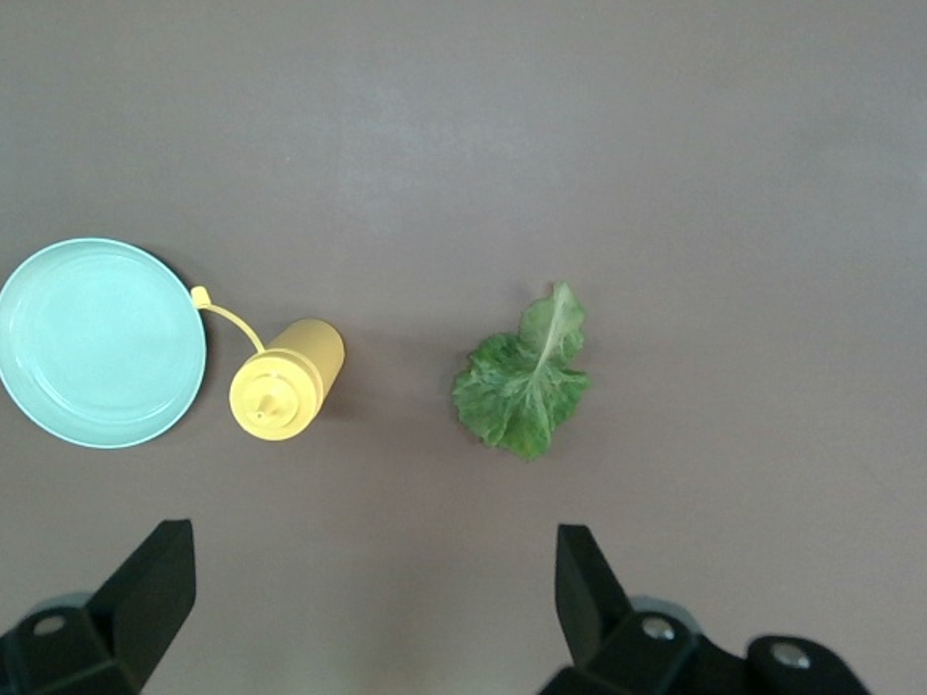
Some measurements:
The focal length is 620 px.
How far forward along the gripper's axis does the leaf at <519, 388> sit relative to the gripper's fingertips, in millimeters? About 412 millimeters.
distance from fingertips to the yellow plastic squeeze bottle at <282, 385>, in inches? About 10.7 inches.
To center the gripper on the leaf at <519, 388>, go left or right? Right.
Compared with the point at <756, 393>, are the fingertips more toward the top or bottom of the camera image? Bottom.
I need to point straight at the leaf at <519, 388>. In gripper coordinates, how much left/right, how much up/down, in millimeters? Right by 106 millimeters; down by 57 millimeters.
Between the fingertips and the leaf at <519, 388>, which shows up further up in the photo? The leaf at <519, 388>.
